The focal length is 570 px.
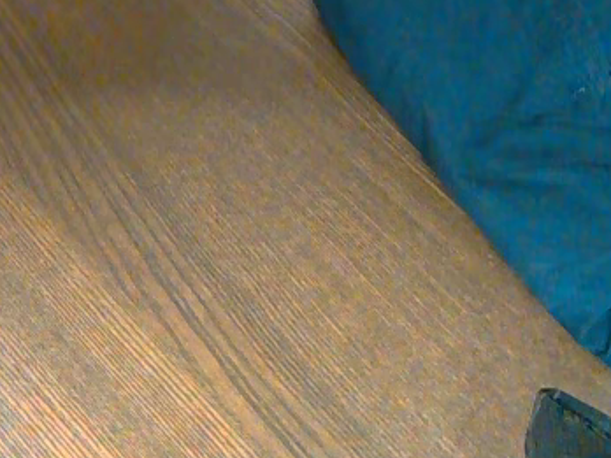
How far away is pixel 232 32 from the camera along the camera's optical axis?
0.349m

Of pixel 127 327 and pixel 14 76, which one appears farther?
pixel 14 76

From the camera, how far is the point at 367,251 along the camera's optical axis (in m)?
0.315

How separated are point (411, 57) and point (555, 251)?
0.422 ft

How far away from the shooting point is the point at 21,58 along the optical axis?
31.1 cm

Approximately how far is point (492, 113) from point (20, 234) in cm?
25.7

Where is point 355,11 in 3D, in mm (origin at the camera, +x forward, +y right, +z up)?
(327, 28, 124)

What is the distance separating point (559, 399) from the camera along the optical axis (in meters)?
0.091

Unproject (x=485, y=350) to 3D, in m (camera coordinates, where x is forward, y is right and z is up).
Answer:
(0.309, 0.094, -0.064)

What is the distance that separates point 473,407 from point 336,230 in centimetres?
11.4

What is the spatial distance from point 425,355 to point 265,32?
21.4 centimetres

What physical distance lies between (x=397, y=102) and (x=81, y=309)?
0.675 feet

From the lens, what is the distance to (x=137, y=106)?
316 mm

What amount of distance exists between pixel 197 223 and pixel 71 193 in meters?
0.068

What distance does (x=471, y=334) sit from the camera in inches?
12.23

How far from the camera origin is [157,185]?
30.2 cm

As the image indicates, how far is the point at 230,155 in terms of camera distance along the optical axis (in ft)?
1.043

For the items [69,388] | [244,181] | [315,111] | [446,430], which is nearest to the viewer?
[69,388]

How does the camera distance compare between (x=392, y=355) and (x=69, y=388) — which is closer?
(x=69, y=388)

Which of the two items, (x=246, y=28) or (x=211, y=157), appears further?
(x=246, y=28)

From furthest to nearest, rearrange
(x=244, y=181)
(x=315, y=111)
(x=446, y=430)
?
(x=315, y=111) > (x=244, y=181) > (x=446, y=430)

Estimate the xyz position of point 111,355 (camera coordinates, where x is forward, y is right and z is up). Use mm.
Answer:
(265, -93, -60)

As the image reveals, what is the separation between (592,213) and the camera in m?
0.306
